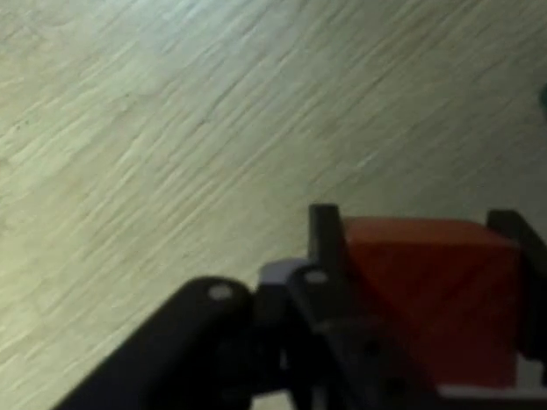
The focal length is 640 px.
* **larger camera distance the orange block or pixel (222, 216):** pixel (222, 216)
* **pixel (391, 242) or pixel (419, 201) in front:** pixel (391, 242)
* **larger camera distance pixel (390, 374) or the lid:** not found
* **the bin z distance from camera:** not in view
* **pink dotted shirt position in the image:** not in the image
